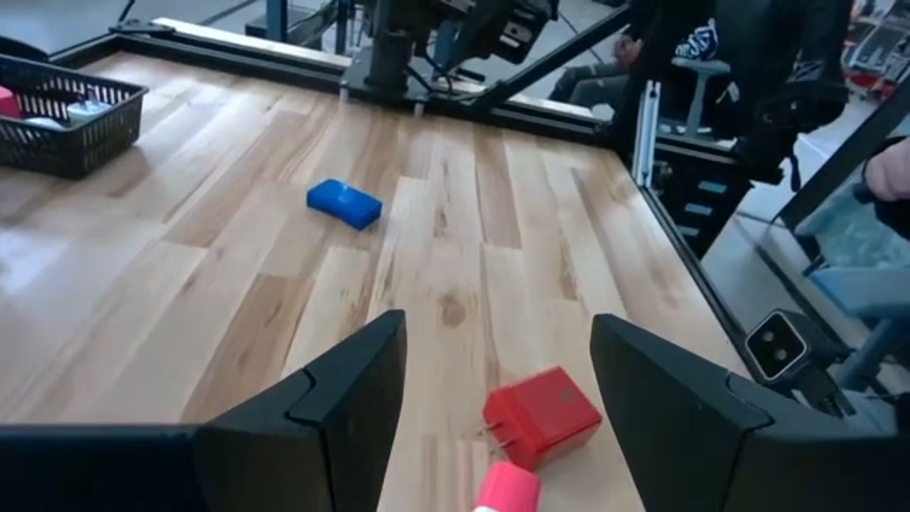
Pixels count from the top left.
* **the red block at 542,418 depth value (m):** 0.267
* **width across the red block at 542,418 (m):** 0.059
